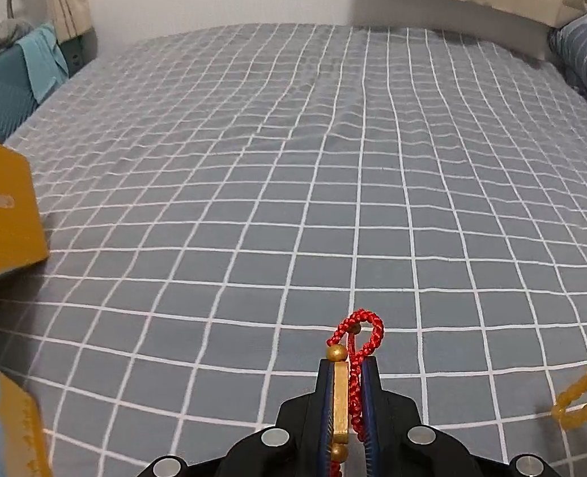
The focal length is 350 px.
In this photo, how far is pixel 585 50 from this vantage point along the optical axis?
1.814ft

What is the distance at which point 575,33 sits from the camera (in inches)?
22.82

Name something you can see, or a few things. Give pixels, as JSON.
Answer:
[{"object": "teal suitcase", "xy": [3, 92]}, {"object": "red braided cord bracelet", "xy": [365, 336]}, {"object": "amber beads", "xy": [583, 399]}]

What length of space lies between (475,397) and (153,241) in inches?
11.89

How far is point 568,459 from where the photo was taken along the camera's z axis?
135 millimetres

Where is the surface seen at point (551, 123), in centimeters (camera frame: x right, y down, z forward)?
(50.1, -25.7, 53.6)

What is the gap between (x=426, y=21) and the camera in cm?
79.5

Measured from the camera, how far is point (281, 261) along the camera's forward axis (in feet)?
0.949

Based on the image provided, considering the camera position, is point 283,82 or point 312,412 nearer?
point 312,412

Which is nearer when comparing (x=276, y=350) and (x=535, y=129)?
(x=276, y=350)

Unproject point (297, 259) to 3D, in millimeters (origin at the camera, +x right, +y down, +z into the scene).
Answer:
(3, 17, 291)

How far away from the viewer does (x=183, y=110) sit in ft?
1.899

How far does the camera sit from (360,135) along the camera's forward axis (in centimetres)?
46.6

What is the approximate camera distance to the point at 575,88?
647 millimetres

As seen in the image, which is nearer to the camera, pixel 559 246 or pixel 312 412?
pixel 312 412

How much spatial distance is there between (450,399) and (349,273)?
0.415 ft

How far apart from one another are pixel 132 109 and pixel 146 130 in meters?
0.138

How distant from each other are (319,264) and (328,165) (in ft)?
0.543
